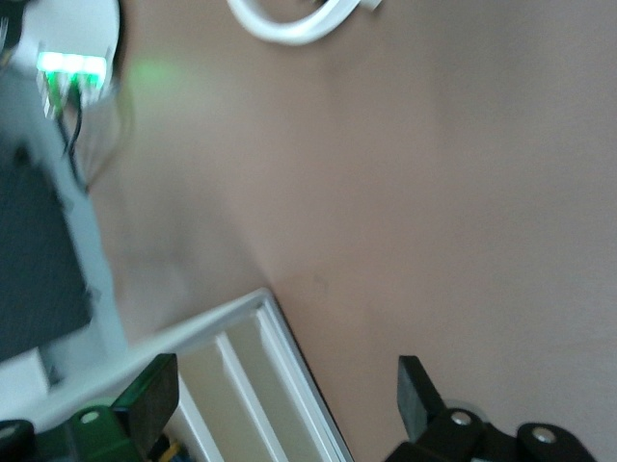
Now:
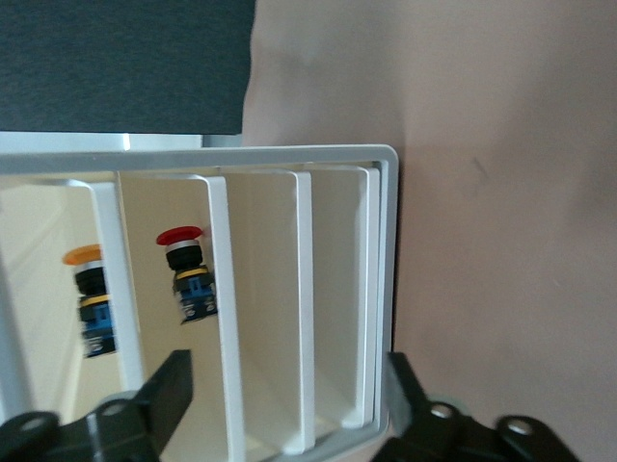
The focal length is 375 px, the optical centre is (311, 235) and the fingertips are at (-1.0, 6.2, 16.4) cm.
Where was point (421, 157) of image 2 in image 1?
[285, 286]
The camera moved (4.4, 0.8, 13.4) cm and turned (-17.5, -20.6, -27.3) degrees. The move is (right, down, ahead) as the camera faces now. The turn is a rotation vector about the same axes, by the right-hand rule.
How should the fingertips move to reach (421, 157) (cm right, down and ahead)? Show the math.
Match in image 1: (285, 286)
Lens distortion: small
With the camera's turn undone = (285, 286) rotated by (17.5, 20.6, 27.3) degrees = (425, 188)
Shift in y = 188 - 157 = 31 px
Pixels from centre = 188 - 235 = -47 px
Depth = (focal length * move down - pixels from centre * move ahead) / shift = (375 * 0.8 - (-47) * 13.4) / 31 = (300 - (-629.8)) / 31 = 929.8 / 31 = 30.0 cm
Right of the camera = (x - centre x) * depth / focal length = (421 - 311) * 30.0 / 375 = 8.8 cm
Down from the camera = (y - centre y) * depth / focal length = (157 - 235) * 30.0 / 375 = -6.2 cm
Offset = (right, down, depth) - fingertips = (8.8, -6.2, 30.0) - (-1.0, 6.2, 16.4) = (9.8, -12.4, 13.6) cm
Is that point where the fingertips would close? no
